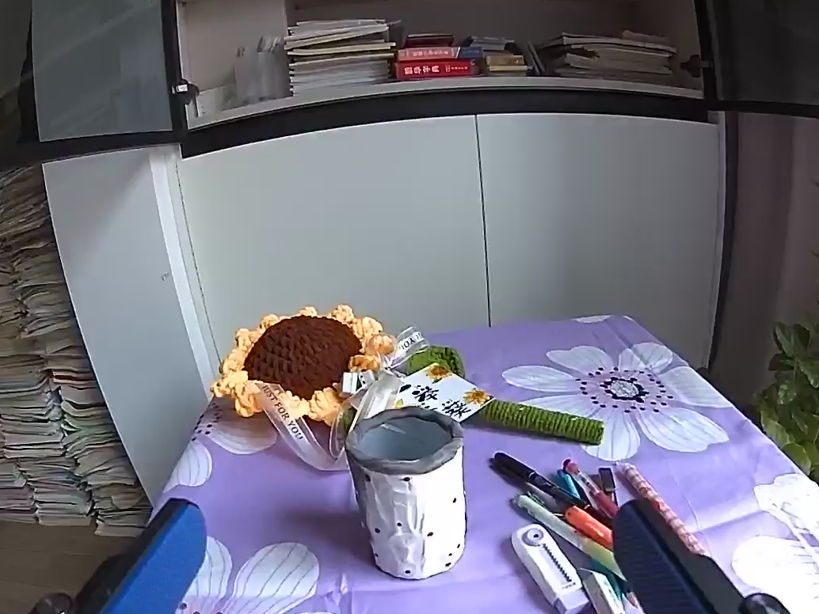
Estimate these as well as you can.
Query: What does the grey fabric pen holder at (410, 488) measure lengthwise?
Result: Approx. 115 millimetres
Query: How wide is the grey fabric pen holder at (410, 488), so I know how far to open the claw?
Result: Approx. 66 millimetres
Query: How far apart, point to point, are the crocheted sunflower at (304, 352) and the grey fabric pen holder at (410, 488)?
Result: Approx. 263 millimetres
Query: Given the grey fabric pen holder at (410, 488) and the crocheted sunflower at (304, 352), return the one farther from the camera.
Result: The crocheted sunflower
